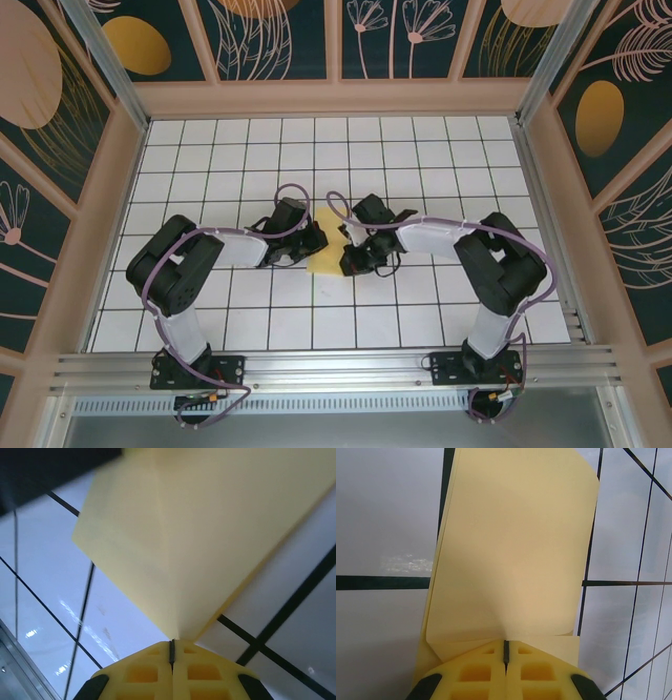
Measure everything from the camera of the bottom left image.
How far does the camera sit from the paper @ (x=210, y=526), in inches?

3 in

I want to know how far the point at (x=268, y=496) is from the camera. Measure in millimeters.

70 mm

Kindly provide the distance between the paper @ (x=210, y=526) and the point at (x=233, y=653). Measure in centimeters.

6 cm

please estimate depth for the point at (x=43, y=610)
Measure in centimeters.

19 cm

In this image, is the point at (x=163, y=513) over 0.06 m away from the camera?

yes

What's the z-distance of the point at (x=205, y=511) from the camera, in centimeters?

8 cm

